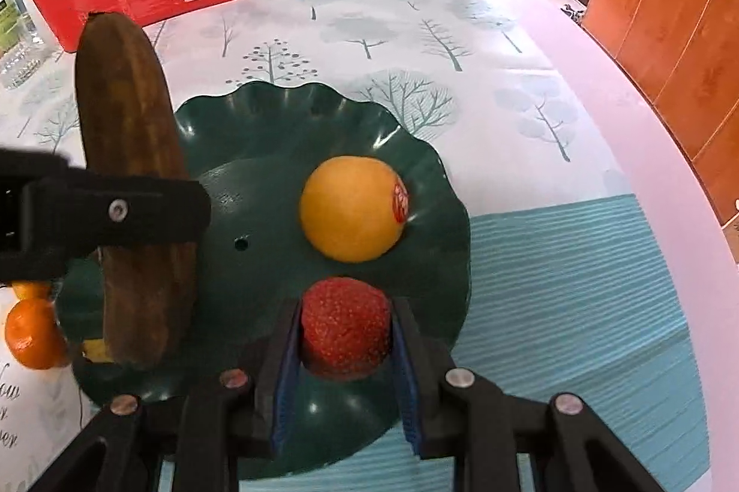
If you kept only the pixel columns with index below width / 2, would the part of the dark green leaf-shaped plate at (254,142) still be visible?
yes
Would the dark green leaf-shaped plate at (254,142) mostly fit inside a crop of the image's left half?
yes
